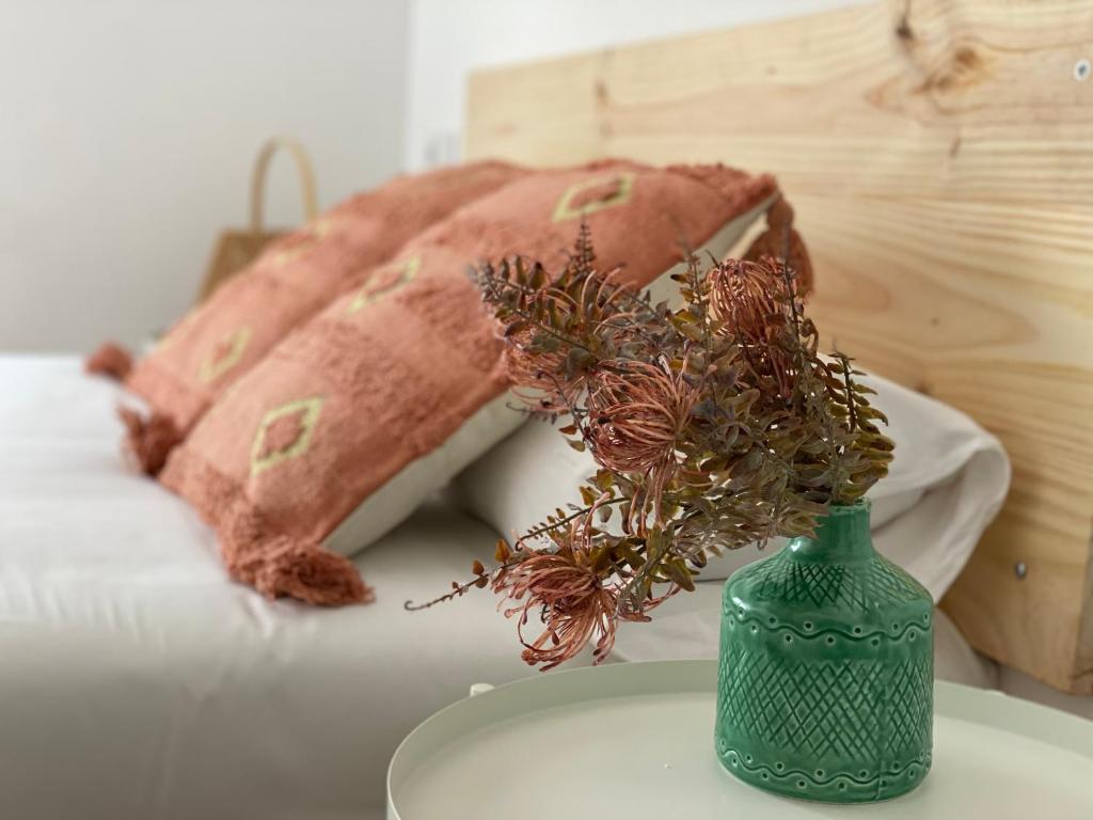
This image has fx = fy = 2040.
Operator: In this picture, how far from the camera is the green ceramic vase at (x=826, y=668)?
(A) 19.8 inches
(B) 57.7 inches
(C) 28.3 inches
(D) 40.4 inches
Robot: D
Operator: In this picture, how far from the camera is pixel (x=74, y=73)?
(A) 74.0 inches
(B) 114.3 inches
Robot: B
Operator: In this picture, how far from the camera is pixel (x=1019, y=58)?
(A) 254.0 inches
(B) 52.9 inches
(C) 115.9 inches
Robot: B
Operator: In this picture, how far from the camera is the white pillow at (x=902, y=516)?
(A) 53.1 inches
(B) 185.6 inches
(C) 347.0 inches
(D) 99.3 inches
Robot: A
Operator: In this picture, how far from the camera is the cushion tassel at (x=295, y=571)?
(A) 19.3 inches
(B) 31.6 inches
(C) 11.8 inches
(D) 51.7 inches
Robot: D
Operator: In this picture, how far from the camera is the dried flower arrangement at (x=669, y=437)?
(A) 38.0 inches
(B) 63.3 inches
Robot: A
